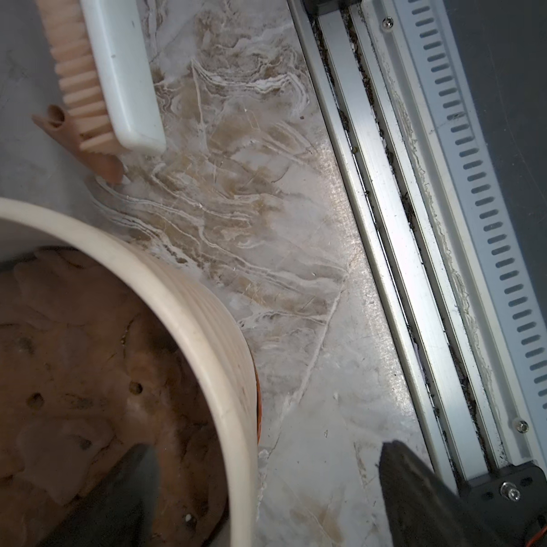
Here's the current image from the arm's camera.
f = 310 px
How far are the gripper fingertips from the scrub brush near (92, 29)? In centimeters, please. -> 15.8 centimeters
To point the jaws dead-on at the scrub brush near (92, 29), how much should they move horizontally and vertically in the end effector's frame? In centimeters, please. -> left: 6.8 centimeters, up: 11.6 centimeters
